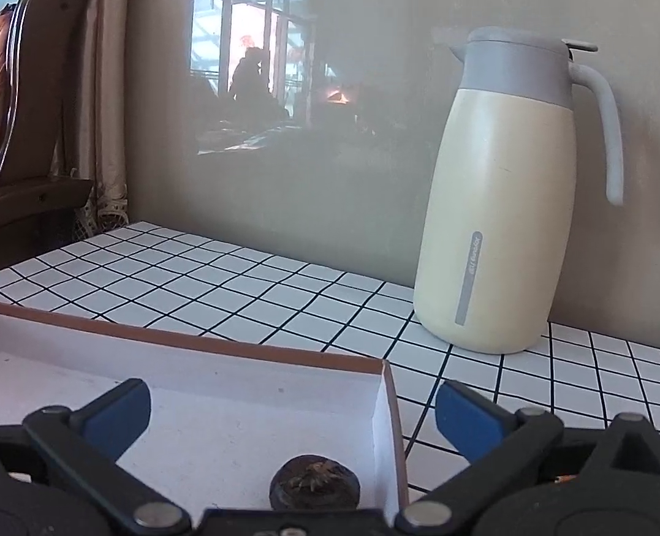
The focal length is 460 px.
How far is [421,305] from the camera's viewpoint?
410 mm

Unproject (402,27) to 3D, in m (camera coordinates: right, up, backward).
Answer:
(0.085, 0.270, -0.461)

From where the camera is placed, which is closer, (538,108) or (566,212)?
(538,108)

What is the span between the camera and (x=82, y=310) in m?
0.38

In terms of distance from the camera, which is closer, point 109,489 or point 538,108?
point 109,489

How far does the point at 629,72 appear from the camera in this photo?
37.4 cm

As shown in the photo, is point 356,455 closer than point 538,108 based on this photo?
Yes

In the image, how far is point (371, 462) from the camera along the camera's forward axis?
24.6 cm

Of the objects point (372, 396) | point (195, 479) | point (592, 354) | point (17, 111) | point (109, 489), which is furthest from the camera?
point (17, 111)

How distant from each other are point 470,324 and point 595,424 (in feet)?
0.45

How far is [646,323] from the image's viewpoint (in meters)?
0.43

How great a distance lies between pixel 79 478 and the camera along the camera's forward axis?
0.194ft

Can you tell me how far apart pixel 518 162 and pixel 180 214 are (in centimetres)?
49.8

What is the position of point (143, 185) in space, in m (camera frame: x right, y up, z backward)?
(-0.295, 0.132, -0.677)

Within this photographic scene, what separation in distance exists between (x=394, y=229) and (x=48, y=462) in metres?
0.49

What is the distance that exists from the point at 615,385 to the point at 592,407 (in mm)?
51

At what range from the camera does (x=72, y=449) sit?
6.7cm

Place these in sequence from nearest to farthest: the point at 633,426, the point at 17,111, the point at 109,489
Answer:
the point at 109,489, the point at 633,426, the point at 17,111

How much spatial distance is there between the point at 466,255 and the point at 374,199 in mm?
198

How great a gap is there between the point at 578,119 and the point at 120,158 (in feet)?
2.08

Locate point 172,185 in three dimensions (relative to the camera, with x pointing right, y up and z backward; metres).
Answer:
(-0.235, 0.125, -0.652)

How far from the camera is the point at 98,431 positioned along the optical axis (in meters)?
0.09

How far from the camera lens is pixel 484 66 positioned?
0.33 m
